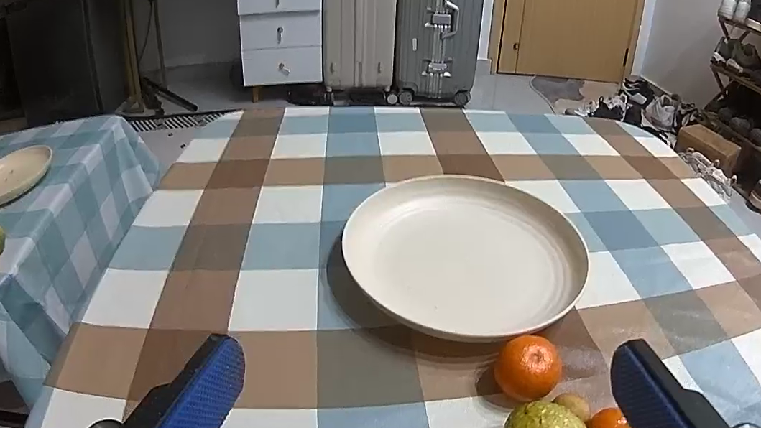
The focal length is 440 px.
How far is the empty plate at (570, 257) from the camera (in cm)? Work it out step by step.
Actual size: about 19.3 cm
Edges: (343, 228), (582, 289)
Size in pixels = sqrt((582 - 343)^2 + (289 - 228)^2) = 247 px
Depth = focal length * actual size / size in pixels = 440 * 19.3 / 247 = 34.4 cm
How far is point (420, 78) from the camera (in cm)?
178.1
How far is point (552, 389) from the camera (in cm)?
26.1
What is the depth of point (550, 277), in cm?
34.9
